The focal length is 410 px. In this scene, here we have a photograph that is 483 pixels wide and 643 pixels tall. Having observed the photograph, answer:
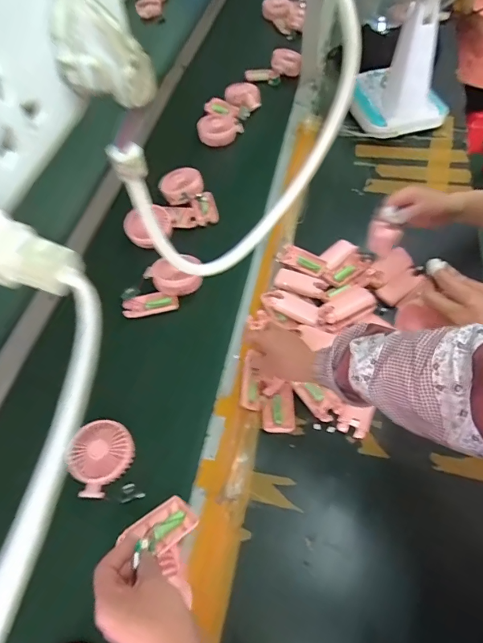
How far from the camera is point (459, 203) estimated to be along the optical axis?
0.696 meters

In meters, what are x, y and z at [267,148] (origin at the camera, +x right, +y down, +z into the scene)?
(0.074, -0.485, 1.160)

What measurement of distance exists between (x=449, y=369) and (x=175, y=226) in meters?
0.682

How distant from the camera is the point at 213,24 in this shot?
4.860ft

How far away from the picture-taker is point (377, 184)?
0.989m

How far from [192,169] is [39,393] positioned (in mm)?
592

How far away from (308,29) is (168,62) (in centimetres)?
68.7

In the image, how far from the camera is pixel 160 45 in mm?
1659

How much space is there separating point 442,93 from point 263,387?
3.455 ft

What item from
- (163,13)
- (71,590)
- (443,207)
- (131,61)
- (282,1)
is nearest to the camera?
(131,61)

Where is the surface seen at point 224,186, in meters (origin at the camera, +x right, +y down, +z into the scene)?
(-0.049, -0.382, 1.172)

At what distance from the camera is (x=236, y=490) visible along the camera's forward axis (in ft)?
2.008

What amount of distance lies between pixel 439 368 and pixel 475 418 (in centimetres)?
5.3

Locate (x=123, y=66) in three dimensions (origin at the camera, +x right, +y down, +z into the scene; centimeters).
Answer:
(-4.1, -8.9, 14.5)

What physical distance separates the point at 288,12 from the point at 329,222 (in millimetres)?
980

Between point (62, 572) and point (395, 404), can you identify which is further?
point (62, 572)

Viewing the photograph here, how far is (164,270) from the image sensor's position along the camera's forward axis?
772 millimetres

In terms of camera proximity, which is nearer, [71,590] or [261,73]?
[71,590]

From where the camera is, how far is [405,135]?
1037 mm

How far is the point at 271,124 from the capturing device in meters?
1.225

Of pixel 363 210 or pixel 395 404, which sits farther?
pixel 363 210

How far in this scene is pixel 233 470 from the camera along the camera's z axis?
0.627 metres

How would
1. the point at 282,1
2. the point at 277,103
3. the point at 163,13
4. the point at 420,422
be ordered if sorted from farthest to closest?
1. the point at 163,13
2. the point at 282,1
3. the point at 277,103
4. the point at 420,422
